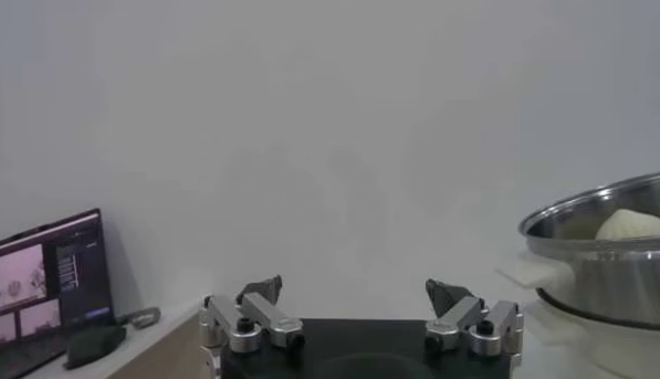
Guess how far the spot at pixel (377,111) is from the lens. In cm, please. The z-distance from the camera to the spot at pixel (377,111) is 71.0 centimetres.
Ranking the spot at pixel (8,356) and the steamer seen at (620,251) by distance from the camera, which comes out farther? Comparing the steamer seen at (620,251) and the spot at pixel (8,356), the more distant object is the spot at pixel (8,356).
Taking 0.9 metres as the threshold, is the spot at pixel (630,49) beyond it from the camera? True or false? false
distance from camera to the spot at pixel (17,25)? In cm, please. The distance between the lens and the spot at pixel (17,25) is 80.4 centimetres.
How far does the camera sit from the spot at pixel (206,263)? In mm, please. The spot at pixel (206,263) appears at a camera distance of 773 millimetres.
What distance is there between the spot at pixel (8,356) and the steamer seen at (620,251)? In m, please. A string stretched from the spot at pixel (8,356) to the steamer seen at (620,251) would measure 0.988 metres.
